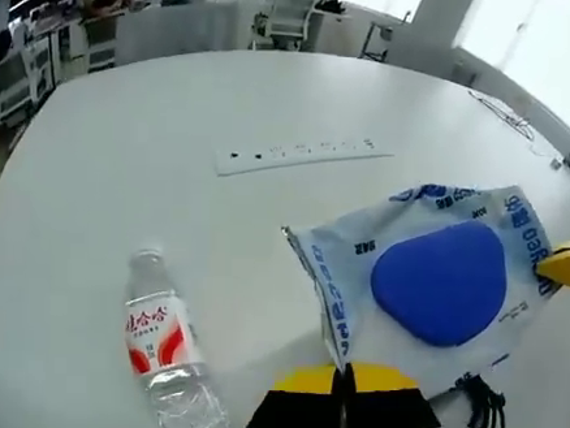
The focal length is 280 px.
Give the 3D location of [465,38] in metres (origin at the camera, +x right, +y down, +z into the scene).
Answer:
(1.616, -1.829, 1.861)

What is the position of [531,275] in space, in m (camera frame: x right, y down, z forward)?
(0.187, 0.043, 0.143)

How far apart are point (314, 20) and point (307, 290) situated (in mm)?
3320

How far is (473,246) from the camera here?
14.8 centimetres

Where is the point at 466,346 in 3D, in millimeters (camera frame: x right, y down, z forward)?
(111, 83, 129)

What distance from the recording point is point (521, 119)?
3.789 feet

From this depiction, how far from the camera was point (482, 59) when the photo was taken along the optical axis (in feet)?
5.80

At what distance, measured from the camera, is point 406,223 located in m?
0.16

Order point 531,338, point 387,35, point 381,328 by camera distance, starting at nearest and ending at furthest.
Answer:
point 381,328
point 531,338
point 387,35

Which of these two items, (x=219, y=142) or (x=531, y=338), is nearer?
(x=531, y=338)

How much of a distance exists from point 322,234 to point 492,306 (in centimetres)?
12.3

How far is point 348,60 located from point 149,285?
96.8cm

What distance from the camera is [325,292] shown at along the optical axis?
120 mm

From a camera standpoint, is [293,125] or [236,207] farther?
[293,125]

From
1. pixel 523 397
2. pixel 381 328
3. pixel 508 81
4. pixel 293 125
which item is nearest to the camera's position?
pixel 381 328

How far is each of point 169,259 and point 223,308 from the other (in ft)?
0.25

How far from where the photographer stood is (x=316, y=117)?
48.5 centimetres

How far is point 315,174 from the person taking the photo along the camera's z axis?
36.7cm

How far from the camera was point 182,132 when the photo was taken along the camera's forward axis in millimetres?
401

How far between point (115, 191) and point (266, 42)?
3.12m

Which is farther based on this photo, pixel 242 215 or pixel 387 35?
pixel 387 35

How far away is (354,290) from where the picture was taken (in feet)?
0.42

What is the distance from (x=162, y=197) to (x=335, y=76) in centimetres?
59.9
